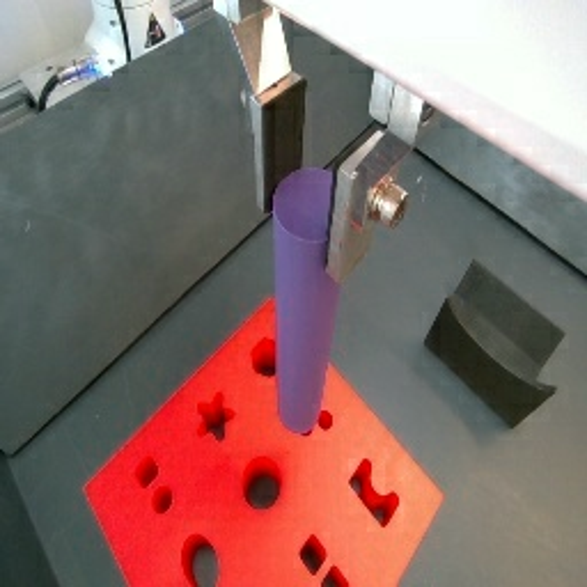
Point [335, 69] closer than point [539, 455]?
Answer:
no
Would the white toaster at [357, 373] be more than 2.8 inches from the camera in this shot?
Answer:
no white toaster visible
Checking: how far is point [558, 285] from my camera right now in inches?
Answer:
19.2 inches
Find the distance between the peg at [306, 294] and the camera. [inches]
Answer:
6.4 inches
